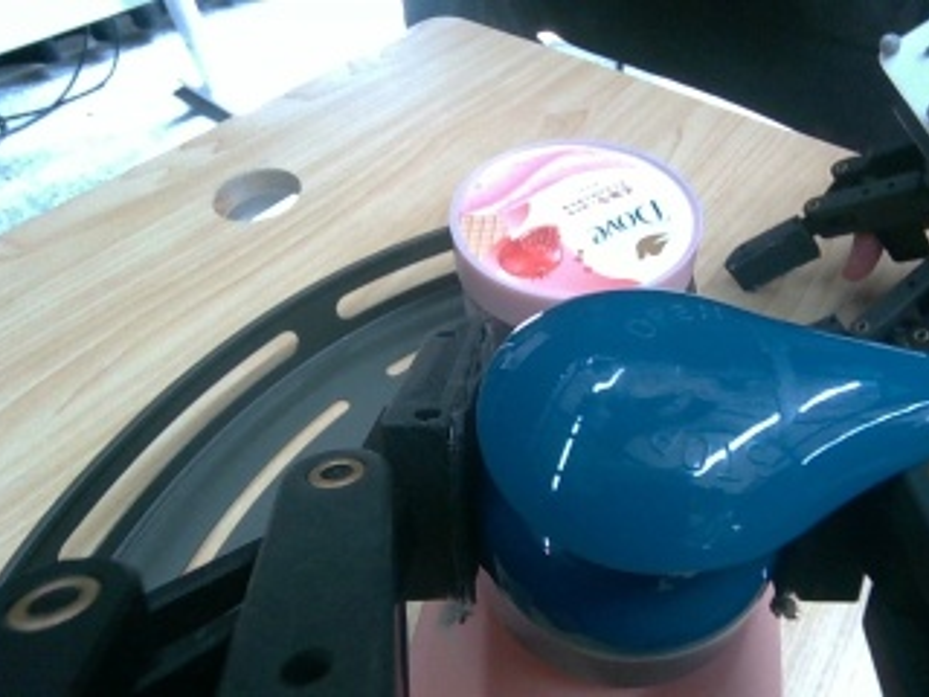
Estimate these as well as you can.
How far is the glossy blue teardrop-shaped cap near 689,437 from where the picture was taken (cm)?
From the lens, the glossy blue teardrop-shaped cap near 689,437 is about 6.7cm away.
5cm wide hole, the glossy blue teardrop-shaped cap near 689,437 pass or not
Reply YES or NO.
YES
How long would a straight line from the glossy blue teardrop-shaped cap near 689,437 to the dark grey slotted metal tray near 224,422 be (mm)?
A straight line from the glossy blue teardrop-shaped cap near 689,437 to the dark grey slotted metal tray near 224,422 would be 241mm long.
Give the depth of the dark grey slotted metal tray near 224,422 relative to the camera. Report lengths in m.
The camera is separated from the dark grey slotted metal tray near 224,422 by 0.256m.
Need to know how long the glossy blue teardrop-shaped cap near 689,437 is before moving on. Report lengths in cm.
The physical length of the glossy blue teardrop-shaped cap near 689,437 comes to roughly 4.6cm.
